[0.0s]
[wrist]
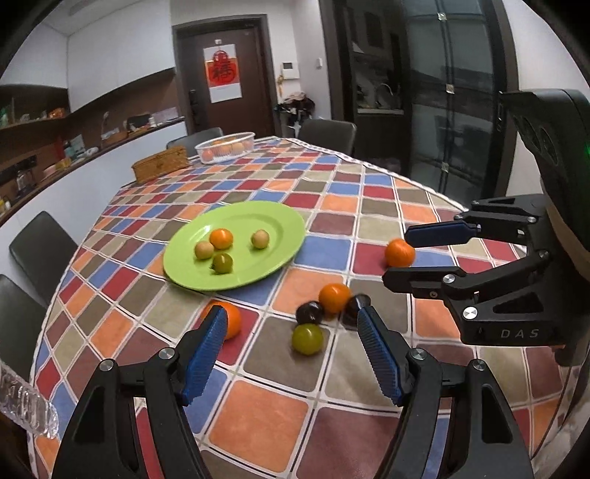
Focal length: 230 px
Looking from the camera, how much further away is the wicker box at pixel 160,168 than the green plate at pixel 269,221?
Looks like 17.3 inches.
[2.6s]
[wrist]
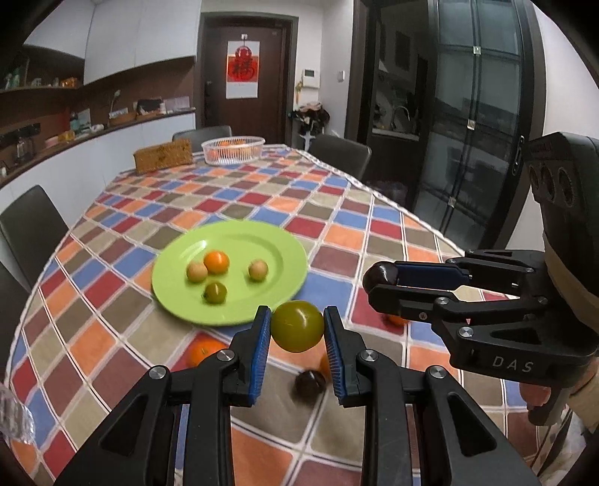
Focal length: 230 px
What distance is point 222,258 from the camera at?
The depth is 11.8 inches.
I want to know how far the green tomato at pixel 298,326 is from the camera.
It's roughly 4.3 inches from the lens.
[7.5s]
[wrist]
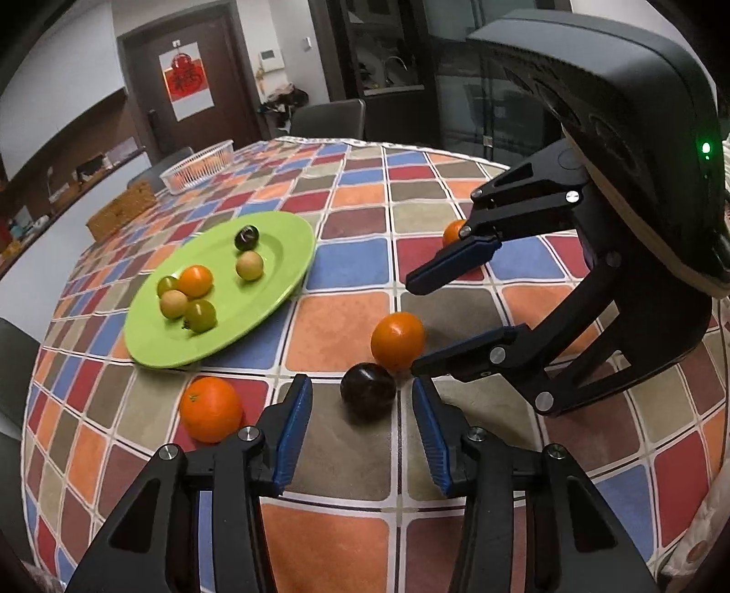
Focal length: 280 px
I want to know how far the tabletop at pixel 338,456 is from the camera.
Approximately 5.2 inches.
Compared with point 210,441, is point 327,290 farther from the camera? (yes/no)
yes
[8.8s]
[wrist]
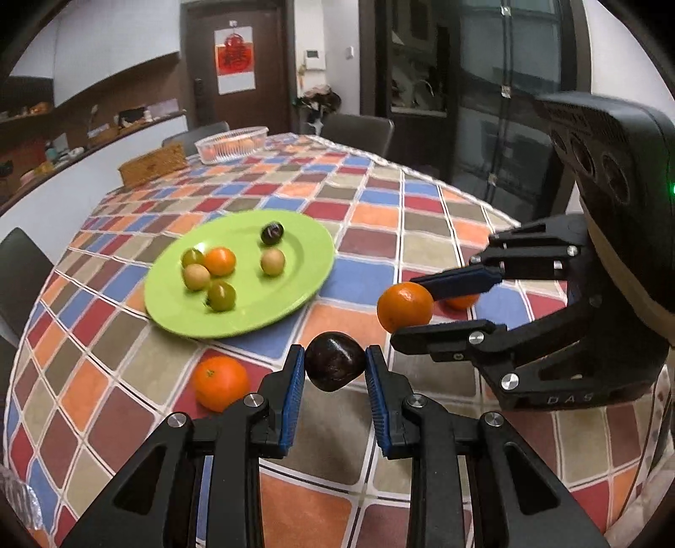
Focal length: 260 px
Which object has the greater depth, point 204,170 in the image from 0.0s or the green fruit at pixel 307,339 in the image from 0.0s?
Point 204,170 in the image from 0.0s is the farther one.
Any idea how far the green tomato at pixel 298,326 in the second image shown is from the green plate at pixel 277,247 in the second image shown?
About 9.8 inches apart.
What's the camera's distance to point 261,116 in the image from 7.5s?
The depth is 70.6 inches.
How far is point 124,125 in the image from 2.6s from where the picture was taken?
It's 49.3 inches away.
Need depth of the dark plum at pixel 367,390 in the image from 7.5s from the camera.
It's about 5.4 inches away.
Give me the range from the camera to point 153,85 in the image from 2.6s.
Estimated at 52.5 inches.
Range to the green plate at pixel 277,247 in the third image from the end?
It's 13.9 inches away.
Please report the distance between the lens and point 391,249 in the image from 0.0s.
10.1 inches, roughly.
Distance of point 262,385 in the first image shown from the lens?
Close to 6.7 inches.
